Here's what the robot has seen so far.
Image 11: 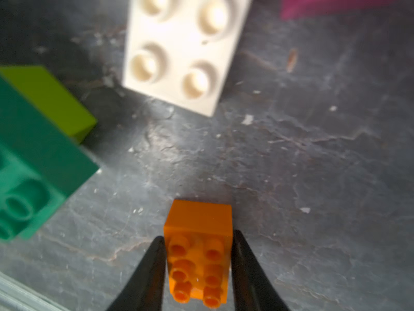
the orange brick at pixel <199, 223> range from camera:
3.3 in
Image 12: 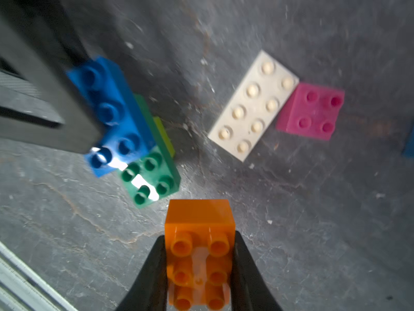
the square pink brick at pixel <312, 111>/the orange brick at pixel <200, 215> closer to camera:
the orange brick
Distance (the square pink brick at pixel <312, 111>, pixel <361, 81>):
2.1 in
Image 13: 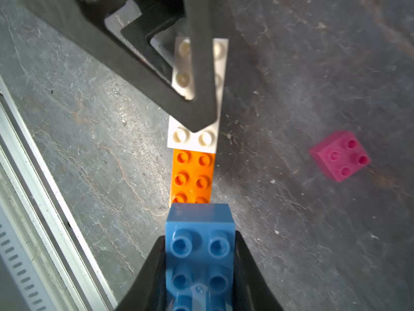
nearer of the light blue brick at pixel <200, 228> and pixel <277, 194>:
the light blue brick at pixel <200, 228>
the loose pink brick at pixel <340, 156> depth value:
6.3 in
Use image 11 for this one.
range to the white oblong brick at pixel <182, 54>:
2.1 in
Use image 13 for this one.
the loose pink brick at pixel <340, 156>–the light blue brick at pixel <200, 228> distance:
5.8 in
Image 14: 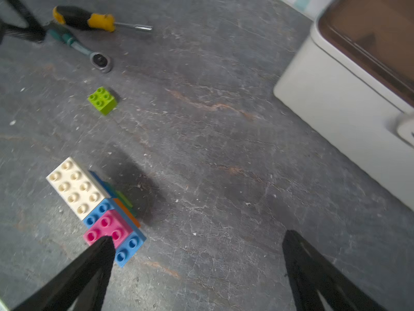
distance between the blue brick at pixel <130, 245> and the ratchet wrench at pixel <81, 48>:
13.5 in
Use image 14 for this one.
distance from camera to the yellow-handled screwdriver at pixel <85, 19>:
12.1 in
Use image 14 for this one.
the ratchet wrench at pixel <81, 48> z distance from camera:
12.1 in
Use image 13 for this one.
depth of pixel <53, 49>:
7.1 in
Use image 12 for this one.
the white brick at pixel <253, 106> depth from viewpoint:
4.9 in
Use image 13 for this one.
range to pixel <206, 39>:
2.8 in
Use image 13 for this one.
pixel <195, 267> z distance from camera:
3.1 in
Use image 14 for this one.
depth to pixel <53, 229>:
9.4 in
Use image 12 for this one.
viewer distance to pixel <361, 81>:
5.5 in
